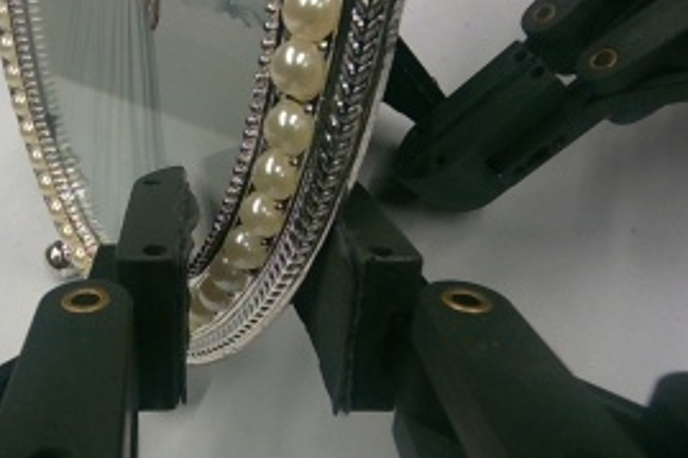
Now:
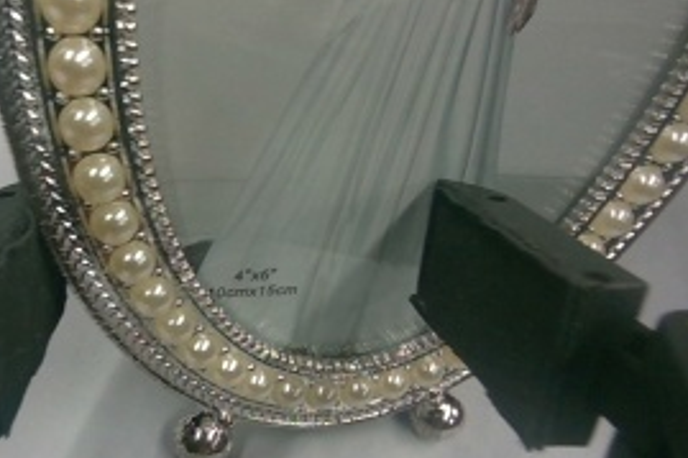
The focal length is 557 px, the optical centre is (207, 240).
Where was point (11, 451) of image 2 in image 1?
hidden
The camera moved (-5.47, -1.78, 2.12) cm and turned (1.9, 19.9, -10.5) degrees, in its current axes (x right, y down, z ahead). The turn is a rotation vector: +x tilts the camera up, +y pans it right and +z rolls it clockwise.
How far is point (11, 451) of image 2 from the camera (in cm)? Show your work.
In image 1: hidden, so can't triangulate
Depth by eye ~ 11.6 cm
